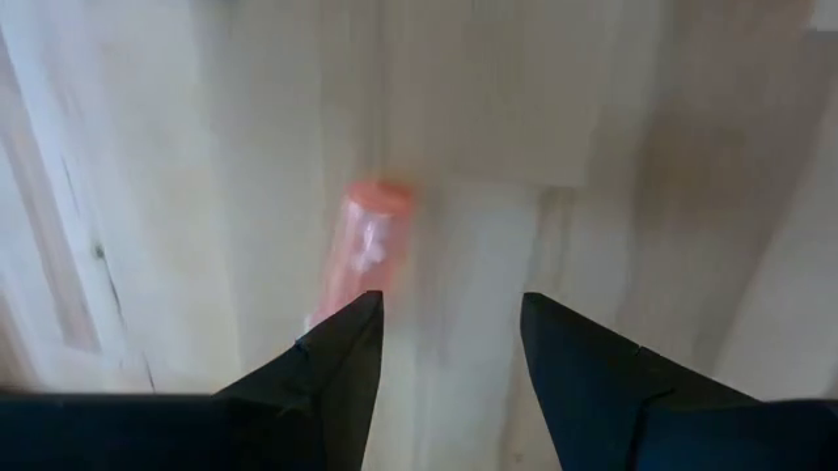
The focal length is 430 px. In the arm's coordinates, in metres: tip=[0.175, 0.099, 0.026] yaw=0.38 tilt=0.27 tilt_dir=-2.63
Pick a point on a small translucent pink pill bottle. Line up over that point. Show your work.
Small translucent pink pill bottle: at (367, 242)
Spot straight below the gripper: (481, 256)
Gap right in the picture ~ -0.039 m
Gap up in the picture ~ 0.002 m
Picture right, in the arm's axes = (cos(yaw), sin(yaw)) = (cos(0.38), sin(0.38)) = (0.929, 0.371)
Picture up, in the arm's axes = (-sin(yaw), cos(yaw)) = (-0.371, 0.929)
Move = gap right * picture right + gap up * picture up = -0.039 * (0.929, 0.371) + 0.002 * (-0.371, 0.929) = (-0.037, -0.013) m
New position = tip + move = (0.175, 0.099) + (-0.037, -0.013) = (0.138, 0.086) m
Distance to move = sqrt((-0.037)**2 + (-0.013)**2) = 0.039 m
Lined up before moving (within 0.02 m)? 0.039 >= 0.02, so no
